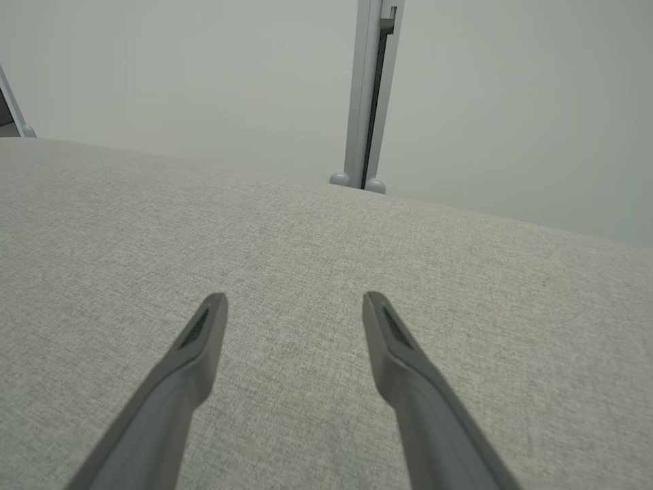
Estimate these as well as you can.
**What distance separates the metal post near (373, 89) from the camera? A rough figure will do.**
Roughly 61 cm from the viewpoint.

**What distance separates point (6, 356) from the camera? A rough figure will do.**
Roughly 14 cm from the viewpoint.

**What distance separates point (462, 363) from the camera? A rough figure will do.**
Roughly 16 cm from the viewpoint.

